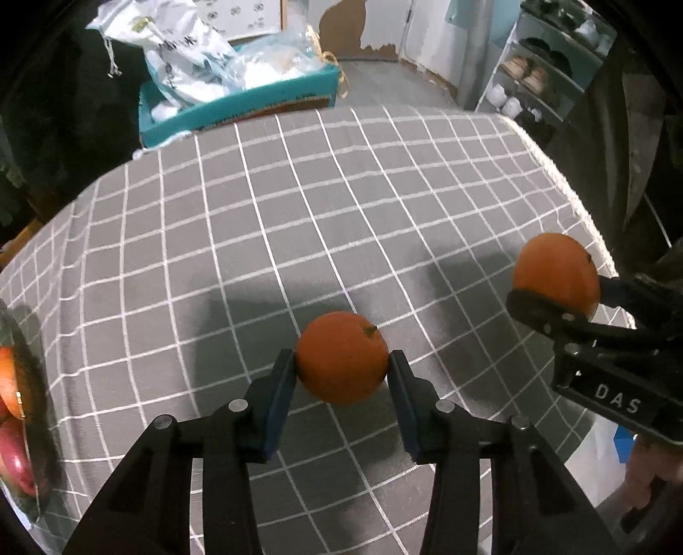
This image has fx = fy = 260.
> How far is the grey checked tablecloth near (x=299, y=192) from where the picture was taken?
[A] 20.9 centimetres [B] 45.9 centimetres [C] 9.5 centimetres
[A]
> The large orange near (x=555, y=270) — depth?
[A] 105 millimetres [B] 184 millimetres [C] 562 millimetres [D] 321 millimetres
[A]
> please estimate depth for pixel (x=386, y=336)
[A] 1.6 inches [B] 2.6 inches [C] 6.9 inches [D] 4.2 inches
[C]
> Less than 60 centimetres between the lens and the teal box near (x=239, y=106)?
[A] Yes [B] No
[A]
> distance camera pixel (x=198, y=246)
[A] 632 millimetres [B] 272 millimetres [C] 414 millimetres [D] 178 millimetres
[D]
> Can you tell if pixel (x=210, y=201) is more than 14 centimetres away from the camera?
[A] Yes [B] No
[A]
